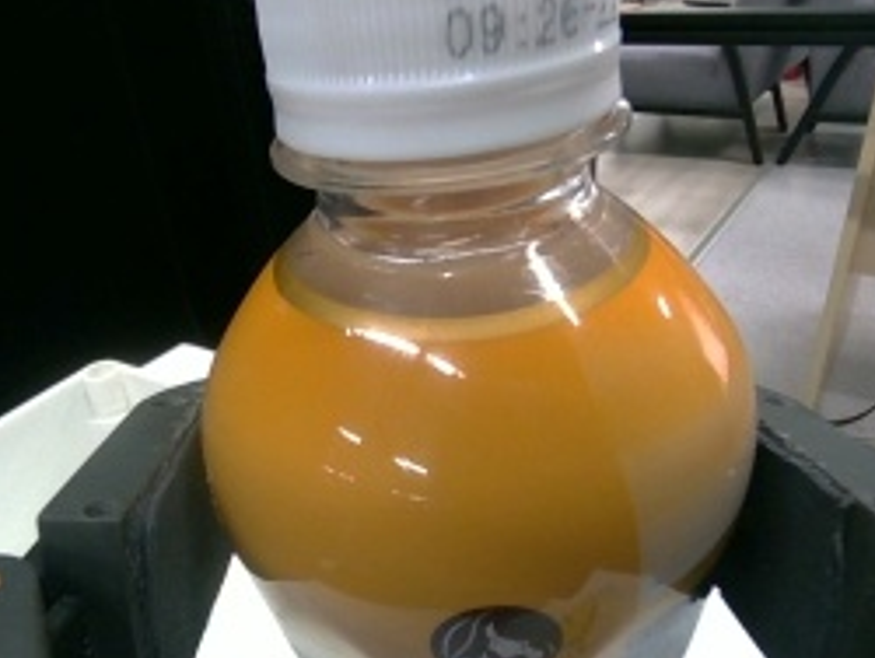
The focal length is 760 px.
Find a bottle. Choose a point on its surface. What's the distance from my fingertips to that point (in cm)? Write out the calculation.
Where the fingertips would meet: pixel (478, 453), depth: about 11.2 cm
Bottle: pixel (477, 400), depth: about 6.4 cm
Ahead = object depth - fingertip depth = 6.4 - 11.2 = -4.8 cm
Right of the fingertips: about -0.4 cm
Down from the fingertips: about -0.7 cm
Straight-line distance = sqrt(ahead^2 + right^2 + down^2) = sqrt((-4.8)^2 + (-0.4)^2 + (-0.7)^2) = 4.9 cm
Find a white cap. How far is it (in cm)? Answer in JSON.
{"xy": [411, 71], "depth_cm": 6.0}
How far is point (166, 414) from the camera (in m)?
0.092
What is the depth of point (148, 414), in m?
0.092
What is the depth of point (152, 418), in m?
0.092
